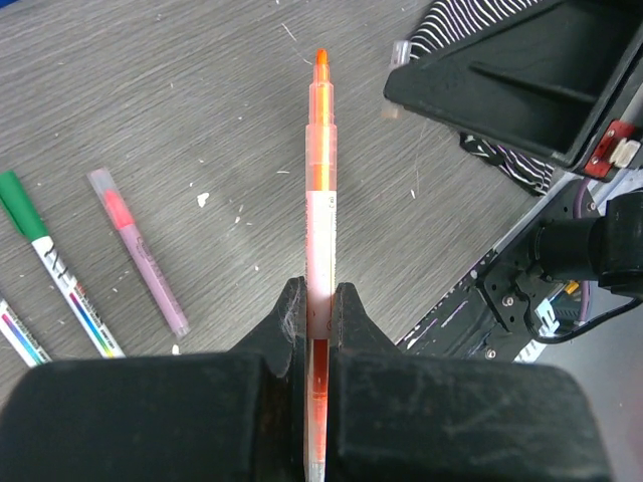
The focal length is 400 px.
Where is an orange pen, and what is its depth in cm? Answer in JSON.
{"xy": [319, 130], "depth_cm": 12.4}
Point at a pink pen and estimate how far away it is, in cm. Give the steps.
Pixel: (103, 185)
Endpoints: (96, 170), (183, 336)
Span in pixels = sqrt((183 - 96)^2 + (336 - 170)^2) = 187 px
True span: about 11.9 cm
Depth = focal length * true span / span in pixels = 400 * 11.9 / 187 = 25.5 cm
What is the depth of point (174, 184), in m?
0.271
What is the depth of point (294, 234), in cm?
30.7
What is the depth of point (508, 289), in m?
0.391
